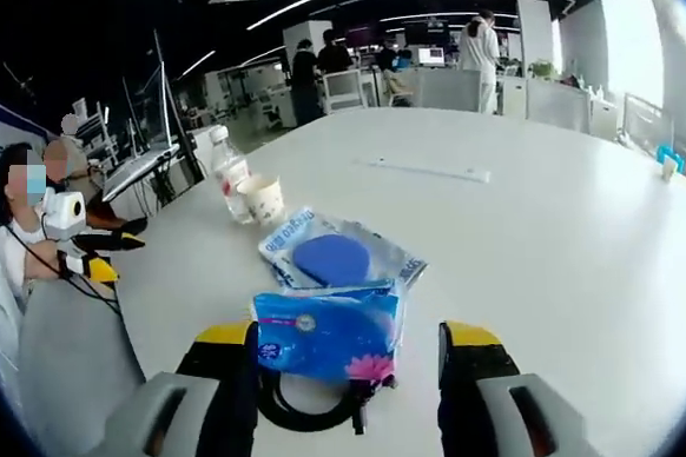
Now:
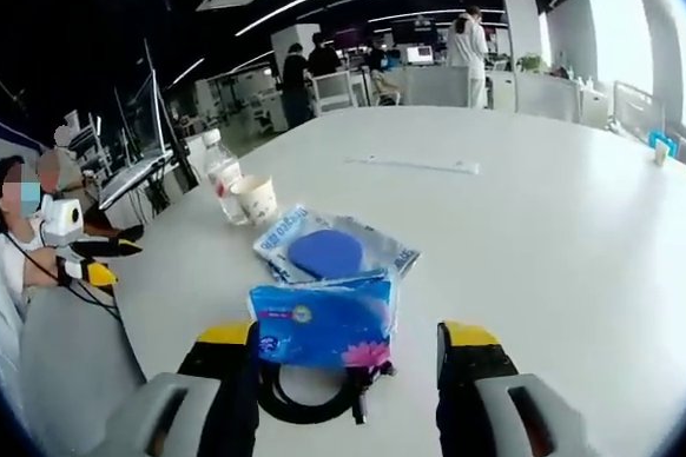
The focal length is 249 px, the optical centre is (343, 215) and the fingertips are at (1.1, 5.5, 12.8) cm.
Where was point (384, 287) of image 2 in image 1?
[391, 302]
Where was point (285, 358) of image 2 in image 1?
[287, 366]
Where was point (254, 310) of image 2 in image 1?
[256, 314]
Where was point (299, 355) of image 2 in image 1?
[302, 364]
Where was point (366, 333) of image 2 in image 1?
[370, 346]
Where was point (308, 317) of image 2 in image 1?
[311, 326]
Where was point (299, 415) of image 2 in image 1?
[300, 422]
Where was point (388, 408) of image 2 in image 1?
[389, 419]
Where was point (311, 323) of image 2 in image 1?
[315, 332]
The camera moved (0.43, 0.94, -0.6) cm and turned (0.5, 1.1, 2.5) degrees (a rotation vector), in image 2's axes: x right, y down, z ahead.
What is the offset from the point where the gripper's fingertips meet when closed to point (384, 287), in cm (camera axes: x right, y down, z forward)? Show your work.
In image 1: (391, 302)
Lens distortion: too large to triangulate
Depth by eye ≈ 18.1 cm
Right of the camera ≈ 3.1 cm
Down from the camera ≈ 5.5 cm
Offset = (right, down, depth) - fingertips = (3.1, 5.5, 18.1) - (1.1, 5.5, 12.8) = (2.0, 0.0, 5.3) cm
Between the fingers? no
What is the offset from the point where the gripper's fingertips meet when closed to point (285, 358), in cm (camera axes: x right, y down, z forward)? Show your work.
In image 1: (287, 366)
Lens distortion: too large to triangulate
Depth by eye ≈ 17.3 cm
Right of the camera ≈ -4.7 cm
Down from the camera ≈ 11.6 cm
Offset = (right, down, depth) - fingertips = (-4.7, 11.6, 17.3) - (1.1, 5.5, 12.8) = (-5.8, 6.1, 4.5) cm
Between the fingers? no
